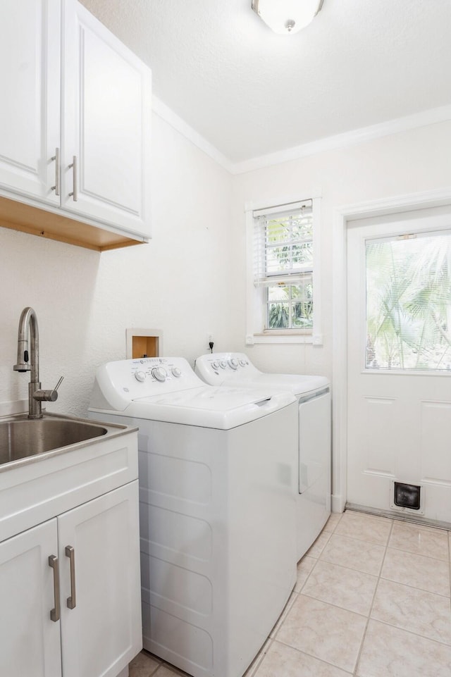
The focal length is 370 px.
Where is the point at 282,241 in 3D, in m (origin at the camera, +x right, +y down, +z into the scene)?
(0.44, -0.75, 2.83)

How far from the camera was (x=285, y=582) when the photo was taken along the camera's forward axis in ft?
5.32

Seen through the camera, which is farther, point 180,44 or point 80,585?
point 180,44

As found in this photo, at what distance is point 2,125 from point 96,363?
40.2 inches

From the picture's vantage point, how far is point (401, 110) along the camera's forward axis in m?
2.23

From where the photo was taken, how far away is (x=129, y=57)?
1.45 m

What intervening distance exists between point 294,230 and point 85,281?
167cm

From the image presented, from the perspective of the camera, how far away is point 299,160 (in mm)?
2682

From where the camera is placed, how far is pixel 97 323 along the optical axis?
177cm

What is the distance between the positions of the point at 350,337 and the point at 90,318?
176 centimetres

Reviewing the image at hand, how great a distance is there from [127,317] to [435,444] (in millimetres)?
2052

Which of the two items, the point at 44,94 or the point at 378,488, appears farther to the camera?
the point at 378,488

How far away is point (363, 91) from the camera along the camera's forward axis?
2061mm

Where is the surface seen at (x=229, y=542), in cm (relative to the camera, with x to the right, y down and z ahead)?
(1, 67, 121)

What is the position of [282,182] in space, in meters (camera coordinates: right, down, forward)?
(0.43, -1.16, 2.74)

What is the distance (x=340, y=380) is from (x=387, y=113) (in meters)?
1.71

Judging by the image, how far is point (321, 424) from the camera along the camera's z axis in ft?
7.36

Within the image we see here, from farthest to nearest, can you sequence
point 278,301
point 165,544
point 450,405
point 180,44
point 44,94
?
point 278,301, point 450,405, point 180,44, point 165,544, point 44,94

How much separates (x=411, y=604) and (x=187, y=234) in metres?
2.29

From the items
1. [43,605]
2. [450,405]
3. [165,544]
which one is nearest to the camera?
[43,605]

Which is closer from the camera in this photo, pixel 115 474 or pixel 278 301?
pixel 115 474

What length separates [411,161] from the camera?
232 centimetres

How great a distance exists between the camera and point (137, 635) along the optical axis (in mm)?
1219
